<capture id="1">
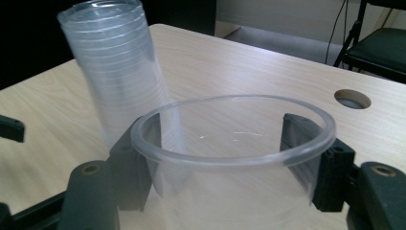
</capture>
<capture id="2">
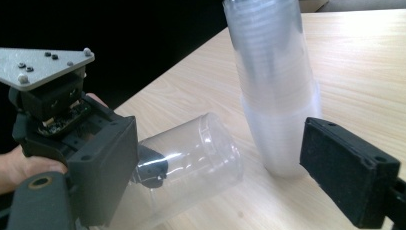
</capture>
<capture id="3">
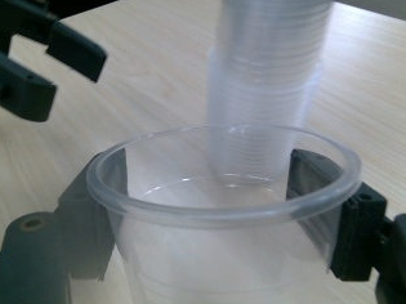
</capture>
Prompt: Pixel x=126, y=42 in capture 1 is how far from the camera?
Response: That's 12.7 centimetres.

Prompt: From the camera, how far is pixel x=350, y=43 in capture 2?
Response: It's 36.9 centimetres away.

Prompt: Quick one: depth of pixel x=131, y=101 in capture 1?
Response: The depth is 14.6 centimetres.

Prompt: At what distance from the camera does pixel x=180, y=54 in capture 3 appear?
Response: I'd estimate 36.1 centimetres.

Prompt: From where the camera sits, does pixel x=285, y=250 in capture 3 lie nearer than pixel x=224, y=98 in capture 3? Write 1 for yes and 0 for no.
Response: 1

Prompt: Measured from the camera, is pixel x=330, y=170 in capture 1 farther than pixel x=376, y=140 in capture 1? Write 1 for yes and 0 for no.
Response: 0

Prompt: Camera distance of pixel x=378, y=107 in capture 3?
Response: I'd estimate 29.0 centimetres.

